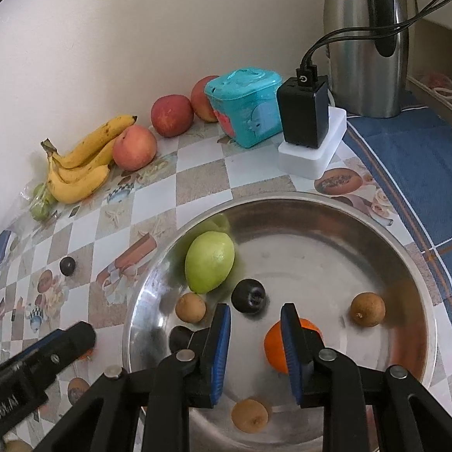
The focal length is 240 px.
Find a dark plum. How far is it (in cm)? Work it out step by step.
Pixel: (249, 295)
Opposite edges: (245, 314), (254, 279)
Apparent size = √((254 − 245)² + (314 − 279)²) = 36 px
Real size ≈ 2.8 cm
Depth = focal length × real size / apparent size = 240 × 2.8 / 36 = 18.7 cm
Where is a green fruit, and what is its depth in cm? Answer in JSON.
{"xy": [210, 262], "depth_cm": 18.1}
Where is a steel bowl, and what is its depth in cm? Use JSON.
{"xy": [332, 204], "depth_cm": 18.1}
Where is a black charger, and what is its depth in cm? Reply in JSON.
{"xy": [303, 111], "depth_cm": 18.3}
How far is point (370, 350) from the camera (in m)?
0.150
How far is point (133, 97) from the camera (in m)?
0.337
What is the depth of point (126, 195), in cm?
29.8
